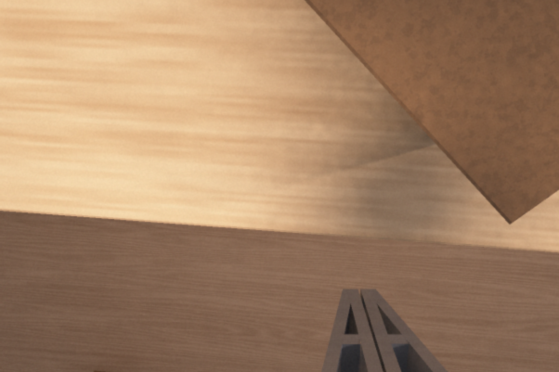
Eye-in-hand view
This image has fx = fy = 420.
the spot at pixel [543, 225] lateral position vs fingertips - right: 9 centimeters
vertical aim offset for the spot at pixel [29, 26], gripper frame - up: 7 centimeters
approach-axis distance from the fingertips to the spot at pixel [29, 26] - 9 centimeters
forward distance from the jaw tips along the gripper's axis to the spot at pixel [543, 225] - 7 centimeters
